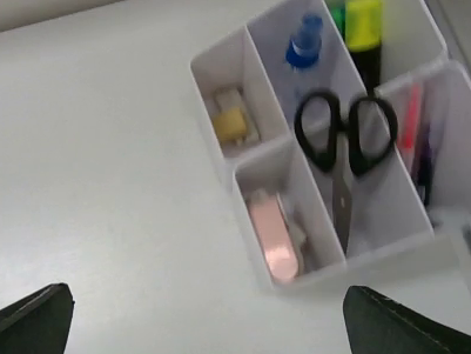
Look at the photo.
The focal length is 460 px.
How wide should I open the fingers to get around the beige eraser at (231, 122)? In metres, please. The width across the beige eraser at (231, 122) works out to 0.026 metres.
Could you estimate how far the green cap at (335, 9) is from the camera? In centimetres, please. The green cap at (335, 9) is at a depth of 33.6 centimetres.
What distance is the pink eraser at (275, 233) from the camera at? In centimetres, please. Seen from the camera, the pink eraser at (275, 233) lies at a depth of 32.6 centimetres.
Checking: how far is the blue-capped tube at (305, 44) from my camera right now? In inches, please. The z-distance from the camera to the blue-capped tube at (305, 44) is 12.6 inches.
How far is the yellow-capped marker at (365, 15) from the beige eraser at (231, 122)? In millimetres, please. The actual distance between the yellow-capped marker at (365, 15) and the beige eraser at (231, 122) is close to 126 millimetres.
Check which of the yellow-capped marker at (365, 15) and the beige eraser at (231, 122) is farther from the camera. Between the beige eraser at (231, 122) and the yellow-capped marker at (365, 15), the one that lies farther from the camera is the beige eraser.
